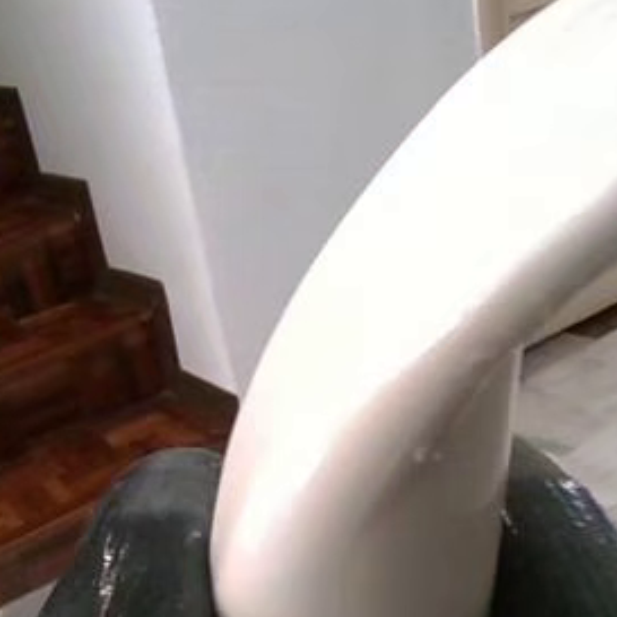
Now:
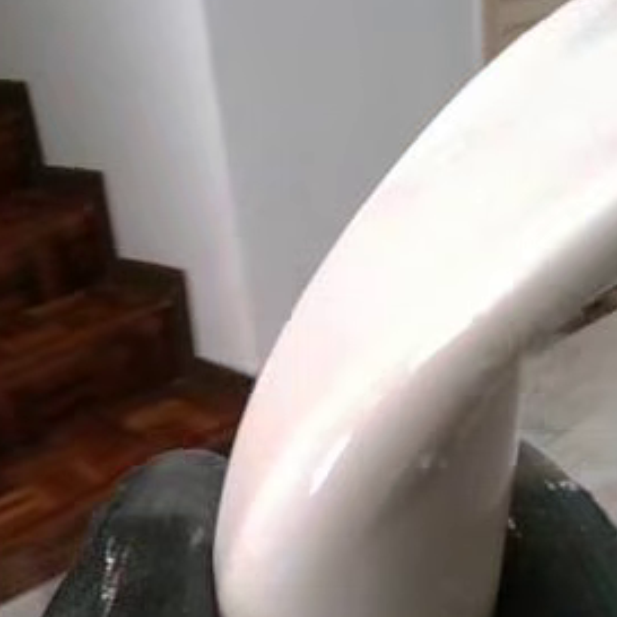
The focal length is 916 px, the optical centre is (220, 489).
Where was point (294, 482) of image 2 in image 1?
moved
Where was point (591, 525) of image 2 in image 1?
on the gripper
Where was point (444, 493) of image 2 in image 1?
on the gripper
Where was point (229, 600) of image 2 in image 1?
moved
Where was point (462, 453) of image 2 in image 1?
on the gripper
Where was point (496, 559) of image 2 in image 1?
on the gripper
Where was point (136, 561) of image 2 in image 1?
on the gripper
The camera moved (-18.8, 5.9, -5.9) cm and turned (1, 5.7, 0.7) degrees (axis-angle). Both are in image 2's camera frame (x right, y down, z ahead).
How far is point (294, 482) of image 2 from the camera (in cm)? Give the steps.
Same point in image 1: it moved, so can't triangulate
Depth: about 5.8 cm
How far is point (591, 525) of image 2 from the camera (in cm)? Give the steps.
Same point in image 1: it moves with the camera, so can't triangulate
Depth: about 7.1 cm
